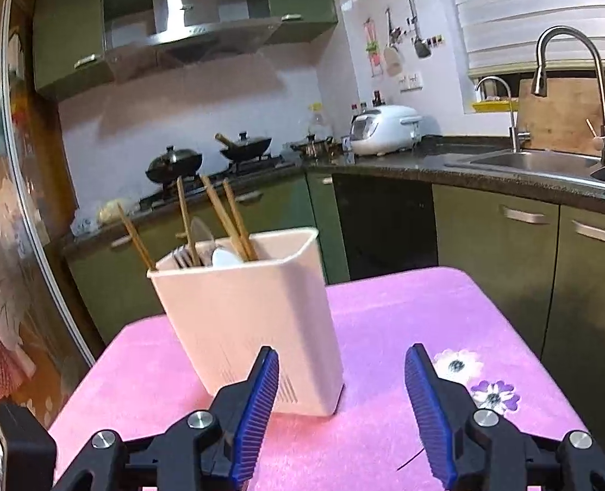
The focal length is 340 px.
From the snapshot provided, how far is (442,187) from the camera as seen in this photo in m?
0.858

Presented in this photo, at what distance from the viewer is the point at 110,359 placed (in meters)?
0.445

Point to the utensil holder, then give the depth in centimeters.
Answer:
(253,317), 24.1 centimeters

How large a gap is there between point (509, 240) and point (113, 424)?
84.5 centimetres

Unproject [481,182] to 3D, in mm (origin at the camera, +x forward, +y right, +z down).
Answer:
(723, 430, -161)

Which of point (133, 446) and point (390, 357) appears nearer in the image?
point (133, 446)

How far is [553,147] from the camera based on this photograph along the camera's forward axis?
887 millimetres

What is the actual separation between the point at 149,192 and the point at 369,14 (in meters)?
1.668

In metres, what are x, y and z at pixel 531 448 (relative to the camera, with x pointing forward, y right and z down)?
(0.057, 0.056, 0.050)

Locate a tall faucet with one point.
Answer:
(601, 88)

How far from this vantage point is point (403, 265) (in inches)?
45.61

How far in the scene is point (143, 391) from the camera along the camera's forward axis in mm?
358

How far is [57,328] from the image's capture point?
104.7 cm

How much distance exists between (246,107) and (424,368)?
2187 mm

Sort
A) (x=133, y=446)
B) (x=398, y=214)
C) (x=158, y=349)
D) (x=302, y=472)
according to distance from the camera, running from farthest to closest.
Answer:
(x=398, y=214)
(x=158, y=349)
(x=302, y=472)
(x=133, y=446)

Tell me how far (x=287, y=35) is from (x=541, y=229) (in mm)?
1921

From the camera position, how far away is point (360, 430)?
249mm

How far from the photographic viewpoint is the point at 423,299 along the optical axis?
420 millimetres

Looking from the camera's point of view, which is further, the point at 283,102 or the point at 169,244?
the point at 283,102
